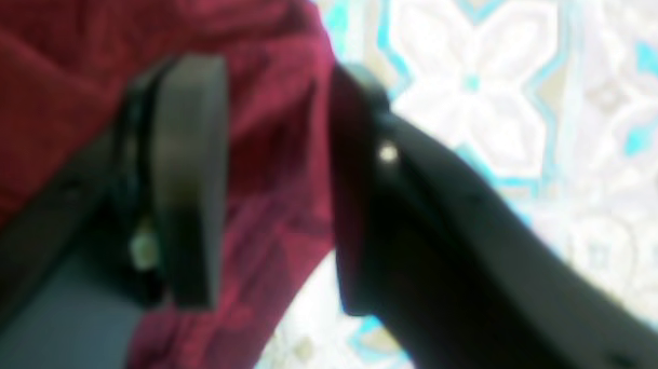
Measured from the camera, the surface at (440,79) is 21.1 cm away.
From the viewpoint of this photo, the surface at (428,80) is 21.0 cm away.
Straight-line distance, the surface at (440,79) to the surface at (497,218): 14.1 cm.
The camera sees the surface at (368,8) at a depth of 20.1 cm.
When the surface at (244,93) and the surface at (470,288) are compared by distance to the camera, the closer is the surface at (470,288).
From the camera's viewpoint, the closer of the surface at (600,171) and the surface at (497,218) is the surface at (497,218).
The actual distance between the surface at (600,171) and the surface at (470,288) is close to 18.5 cm.
